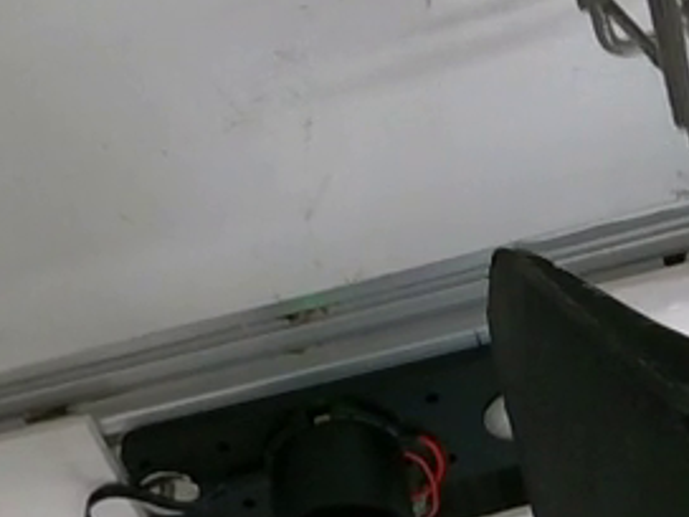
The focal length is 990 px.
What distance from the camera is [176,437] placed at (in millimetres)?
479

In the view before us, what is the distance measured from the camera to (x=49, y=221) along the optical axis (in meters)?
0.403

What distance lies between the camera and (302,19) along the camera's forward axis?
36.0 cm

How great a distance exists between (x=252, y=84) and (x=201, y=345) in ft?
0.429

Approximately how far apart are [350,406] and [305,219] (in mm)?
99

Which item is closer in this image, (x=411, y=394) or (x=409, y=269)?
(x=409, y=269)

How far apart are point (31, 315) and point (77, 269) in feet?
0.111

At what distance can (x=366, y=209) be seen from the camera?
41.1cm

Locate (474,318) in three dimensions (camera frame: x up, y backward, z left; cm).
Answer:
(-2.5, -44.9, -5.6)

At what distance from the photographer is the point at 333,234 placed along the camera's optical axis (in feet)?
1.367

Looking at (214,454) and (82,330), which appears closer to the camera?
(82,330)

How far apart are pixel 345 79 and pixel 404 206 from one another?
0.207ft

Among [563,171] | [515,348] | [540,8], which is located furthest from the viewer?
[563,171]

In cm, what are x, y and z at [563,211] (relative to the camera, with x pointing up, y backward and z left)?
(2.0, -42.0, -9.0)

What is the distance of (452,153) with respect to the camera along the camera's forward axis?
39.9 cm

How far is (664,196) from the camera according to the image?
0.419m

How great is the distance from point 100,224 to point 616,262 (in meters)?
0.220

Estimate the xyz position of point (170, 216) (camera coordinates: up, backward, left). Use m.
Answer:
(0.017, -0.406, 0.072)

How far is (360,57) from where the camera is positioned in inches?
14.60

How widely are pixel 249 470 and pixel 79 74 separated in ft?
0.713

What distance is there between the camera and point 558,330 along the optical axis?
0.390 feet

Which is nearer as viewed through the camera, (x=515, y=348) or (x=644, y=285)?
(x=515, y=348)

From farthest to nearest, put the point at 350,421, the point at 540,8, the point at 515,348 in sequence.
the point at 350,421
the point at 540,8
the point at 515,348
